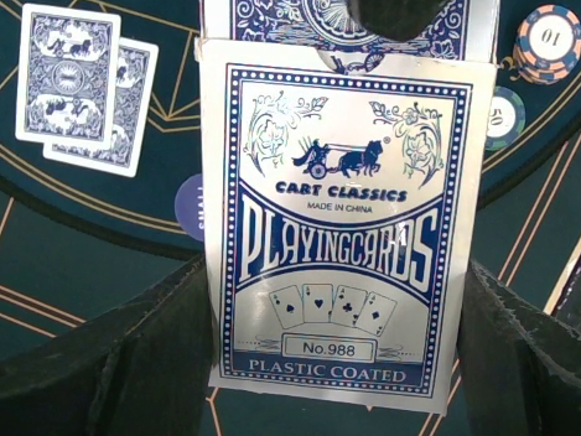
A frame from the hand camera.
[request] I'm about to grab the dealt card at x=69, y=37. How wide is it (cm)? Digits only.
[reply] 6.3
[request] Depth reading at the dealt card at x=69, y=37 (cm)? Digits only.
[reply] 34.1
